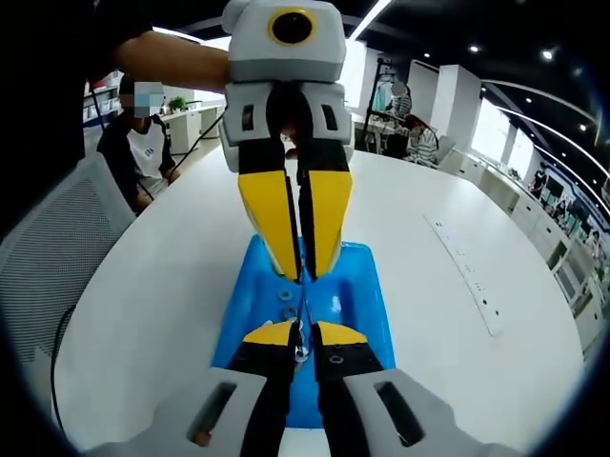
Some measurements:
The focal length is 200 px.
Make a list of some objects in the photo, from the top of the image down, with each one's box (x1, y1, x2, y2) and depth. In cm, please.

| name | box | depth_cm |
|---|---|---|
| green potted plant | [168, 96, 186, 113] | 251.4 |
| white cabinet | [200, 108, 219, 139] | 324.0 |
| white cabinet | [167, 111, 201, 154] | 251.7 |
| white cabinet | [438, 149, 466, 176] | 284.0 |
| blue plastic tray | [212, 235, 396, 428] | 20.6 |

